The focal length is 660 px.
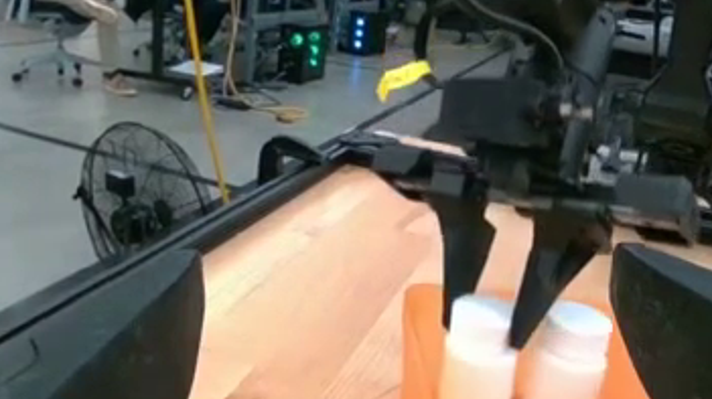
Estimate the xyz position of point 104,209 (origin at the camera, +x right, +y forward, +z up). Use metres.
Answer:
(-0.755, 1.957, -0.029)

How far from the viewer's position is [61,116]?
3.75m

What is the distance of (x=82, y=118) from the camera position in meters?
3.75

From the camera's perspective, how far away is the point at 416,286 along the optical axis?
528 millimetres

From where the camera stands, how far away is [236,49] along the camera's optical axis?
4609 millimetres

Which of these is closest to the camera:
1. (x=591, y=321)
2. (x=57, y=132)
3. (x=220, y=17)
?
(x=591, y=321)

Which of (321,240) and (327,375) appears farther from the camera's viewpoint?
(321,240)

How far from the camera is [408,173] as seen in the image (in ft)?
1.32

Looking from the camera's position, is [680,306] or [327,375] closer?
[680,306]

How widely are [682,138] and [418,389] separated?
43.7 centimetres

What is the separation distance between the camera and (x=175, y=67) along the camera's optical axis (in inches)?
179.09

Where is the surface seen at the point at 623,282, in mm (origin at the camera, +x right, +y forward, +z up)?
(42, 106, -13)

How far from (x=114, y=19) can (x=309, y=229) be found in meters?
4.27

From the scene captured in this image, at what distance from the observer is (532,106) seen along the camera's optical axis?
31.7 centimetres

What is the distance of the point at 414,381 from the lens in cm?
41.6

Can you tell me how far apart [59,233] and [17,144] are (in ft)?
3.69

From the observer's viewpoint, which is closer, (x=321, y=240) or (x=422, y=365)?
(x=422, y=365)

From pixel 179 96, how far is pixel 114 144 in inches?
106.87

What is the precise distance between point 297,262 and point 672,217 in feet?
1.02

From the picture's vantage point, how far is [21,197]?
8.814ft

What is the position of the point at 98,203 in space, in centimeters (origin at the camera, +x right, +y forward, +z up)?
(-77.8, 196.7, -1.1)

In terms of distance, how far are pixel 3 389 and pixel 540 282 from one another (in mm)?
321

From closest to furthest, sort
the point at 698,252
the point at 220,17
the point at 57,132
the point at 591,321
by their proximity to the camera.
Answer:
the point at 591,321
the point at 698,252
the point at 57,132
the point at 220,17
